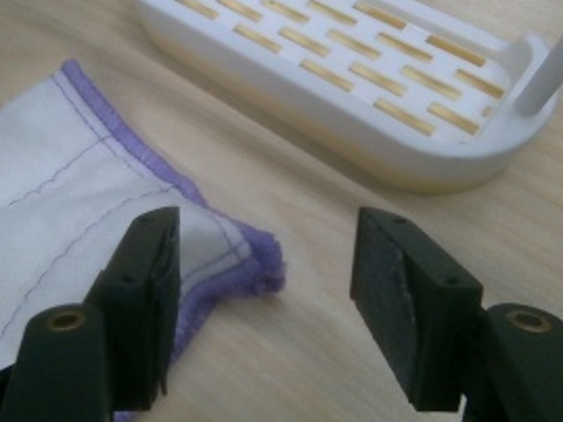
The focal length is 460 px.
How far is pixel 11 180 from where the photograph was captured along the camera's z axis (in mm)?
166

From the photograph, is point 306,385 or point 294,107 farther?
point 294,107

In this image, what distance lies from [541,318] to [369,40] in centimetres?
13.5

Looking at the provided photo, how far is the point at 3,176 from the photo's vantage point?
6.56 inches

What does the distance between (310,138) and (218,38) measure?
5.0 cm

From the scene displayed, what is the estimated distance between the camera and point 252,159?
0.17 meters

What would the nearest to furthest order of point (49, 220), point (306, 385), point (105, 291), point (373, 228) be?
point (105, 291) < point (373, 228) < point (306, 385) < point (49, 220)

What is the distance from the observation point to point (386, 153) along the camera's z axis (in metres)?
0.15

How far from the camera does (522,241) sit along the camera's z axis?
0.521 feet

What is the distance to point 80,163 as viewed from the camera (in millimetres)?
169

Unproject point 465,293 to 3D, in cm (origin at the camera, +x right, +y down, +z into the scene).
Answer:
(2.7, 1.2, 7.1)

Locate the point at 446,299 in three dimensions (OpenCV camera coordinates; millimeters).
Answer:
(24, 13, 71)

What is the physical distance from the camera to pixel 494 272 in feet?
0.51

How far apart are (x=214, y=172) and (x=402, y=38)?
0.09 meters

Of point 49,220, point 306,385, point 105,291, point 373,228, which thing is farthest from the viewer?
point 49,220

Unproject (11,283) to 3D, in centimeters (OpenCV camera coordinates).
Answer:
(-9.5, 2.6, 15.0)

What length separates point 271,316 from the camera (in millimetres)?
147

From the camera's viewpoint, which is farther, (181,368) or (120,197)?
(120,197)

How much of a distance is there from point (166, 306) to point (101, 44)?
0.516ft

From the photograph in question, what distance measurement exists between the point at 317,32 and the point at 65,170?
0.366 feet

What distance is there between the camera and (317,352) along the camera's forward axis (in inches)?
5.63

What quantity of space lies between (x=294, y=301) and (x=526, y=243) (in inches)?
3.08

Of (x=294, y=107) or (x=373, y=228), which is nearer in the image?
(x=373, y=228)
